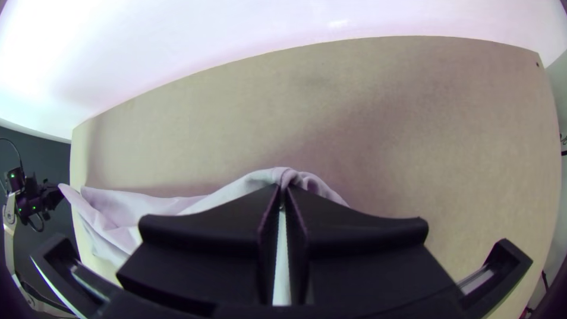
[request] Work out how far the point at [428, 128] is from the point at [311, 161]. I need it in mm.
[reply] Approximately 97 millimeters.
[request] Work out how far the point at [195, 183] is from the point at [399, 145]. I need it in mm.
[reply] Approximately 187 millimeters.
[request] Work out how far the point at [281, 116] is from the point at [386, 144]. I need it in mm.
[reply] Approximately 87 millimeters.
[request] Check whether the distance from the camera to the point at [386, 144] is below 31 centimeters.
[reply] Yes.
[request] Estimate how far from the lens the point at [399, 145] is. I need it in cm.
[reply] Approximately 13 centimeters.
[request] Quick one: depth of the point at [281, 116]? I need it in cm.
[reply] Approximately 17 centimeters.
